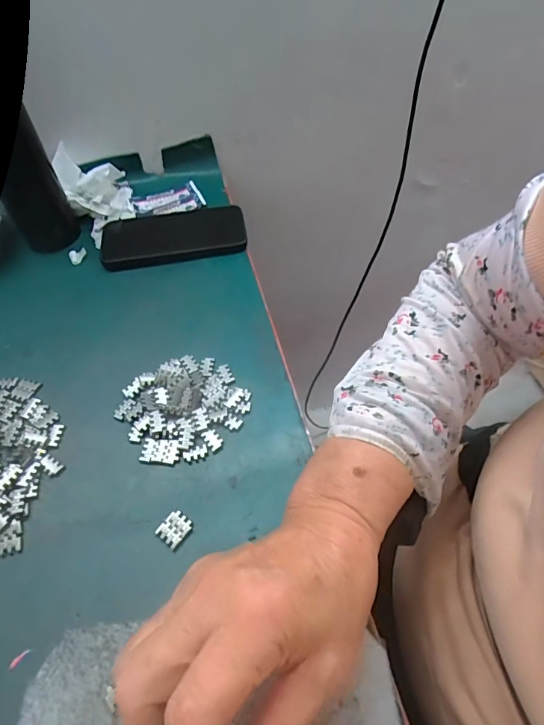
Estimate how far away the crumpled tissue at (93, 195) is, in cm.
53.0
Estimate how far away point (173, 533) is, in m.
0.30
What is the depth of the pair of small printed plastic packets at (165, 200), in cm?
55.2
